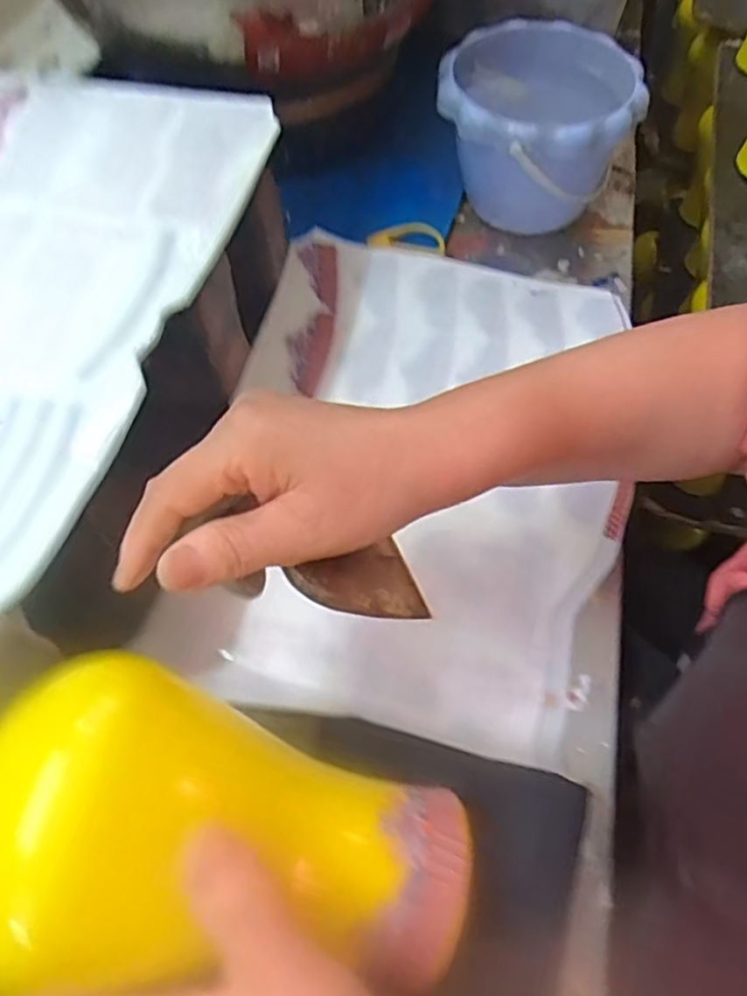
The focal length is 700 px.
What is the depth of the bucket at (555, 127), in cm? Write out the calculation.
Endpoints: (536, 19), (536, 236)
Actual size: about 18.2 cm
Size in the image = 236 - 19 = 217 px
Distance from the camera = focal length * actual size / size in the image = 700 * 18.2 / 217 = 58.7 cm
